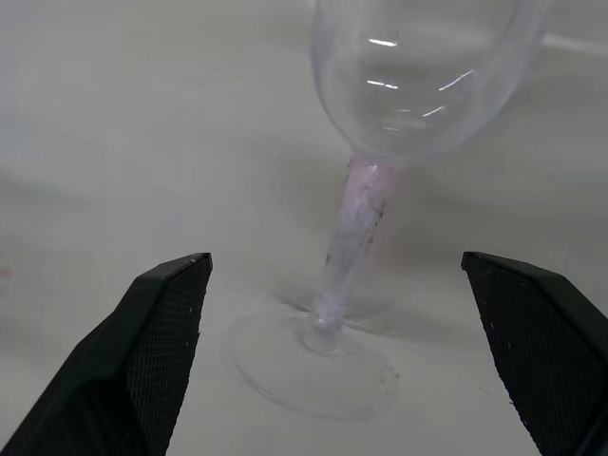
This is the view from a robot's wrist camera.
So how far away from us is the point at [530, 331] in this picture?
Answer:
7.4 cm
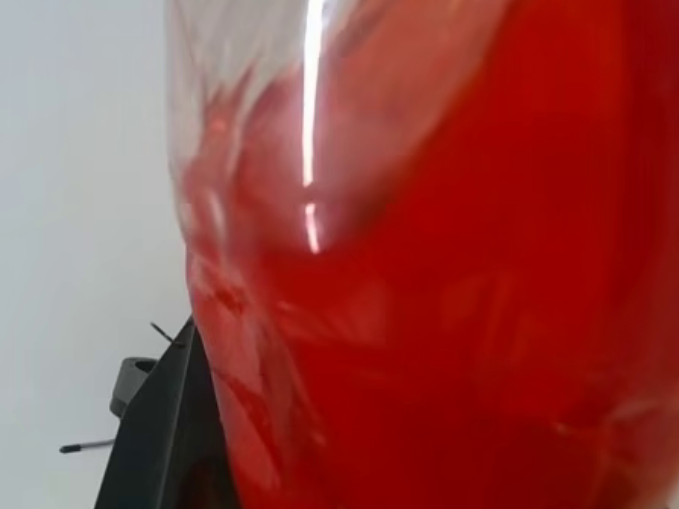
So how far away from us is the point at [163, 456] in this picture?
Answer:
6.6 cm
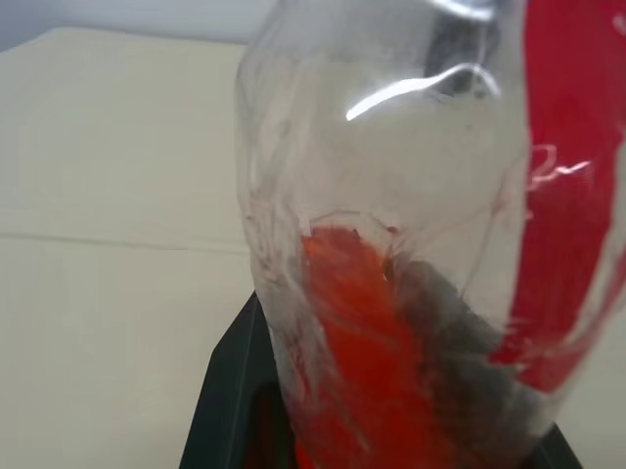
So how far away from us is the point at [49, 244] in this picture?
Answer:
19.9 cm
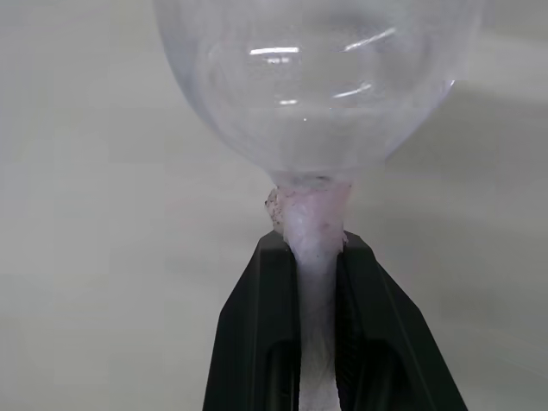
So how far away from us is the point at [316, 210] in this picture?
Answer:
7.4 cm
